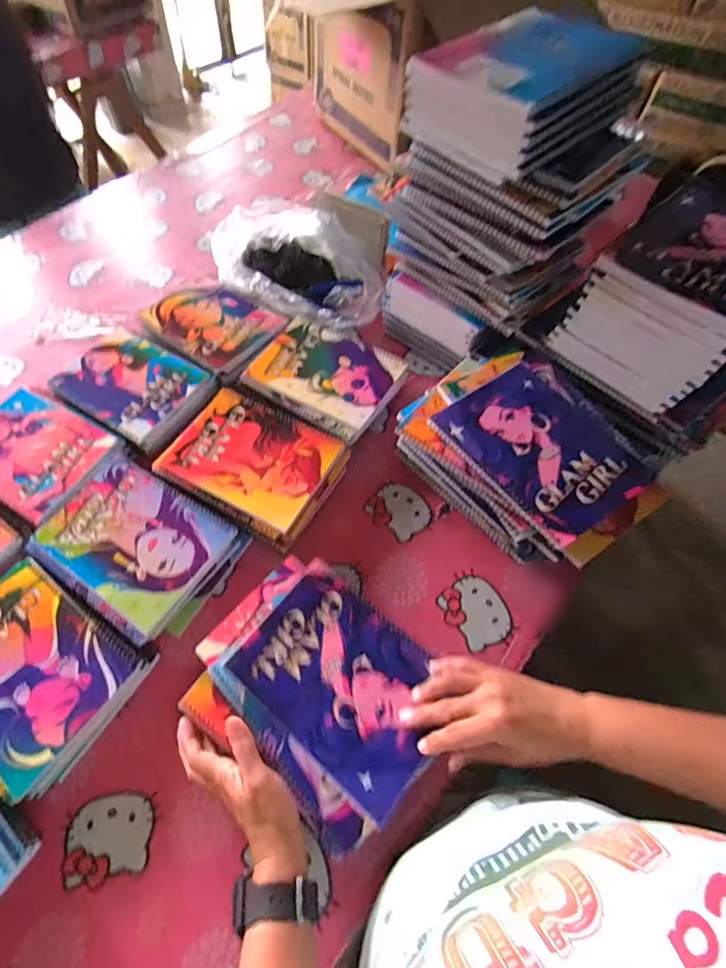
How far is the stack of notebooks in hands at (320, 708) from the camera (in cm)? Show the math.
Endpoints: (230, 613), (413, 785)
Physical size ~ 25.2 cm
Apparent size = sqrt((413 - 230)**2 + (785 - 613)**2) = 251 px
Focal length ~ 470 px
Distance from the camera = focal length * physical size / apparent size = 470 * 25.2 / 251 = 47.2 cm
